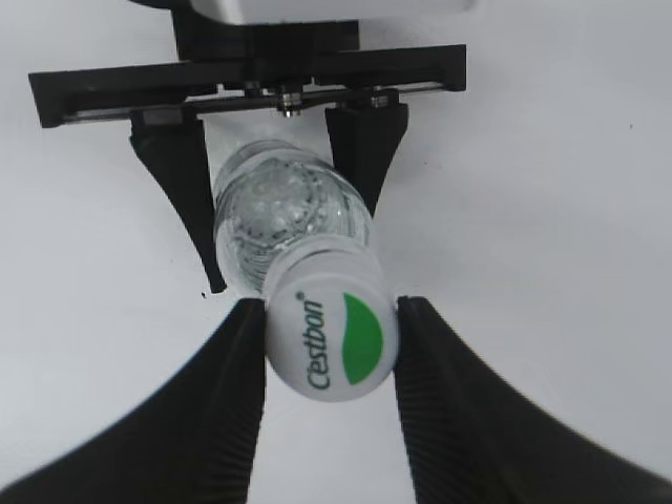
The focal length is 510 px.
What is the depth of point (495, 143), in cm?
29.5
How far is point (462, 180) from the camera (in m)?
0.296
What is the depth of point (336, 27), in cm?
16.9
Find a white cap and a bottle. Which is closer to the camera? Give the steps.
White cap: pixel (332, 333), depth ~ 10.8 cm
Bottle: pixel (292, 225), depth ~ 17.1 cm
Depths: 10.8 < 17.1
Closer to the camera: white cap
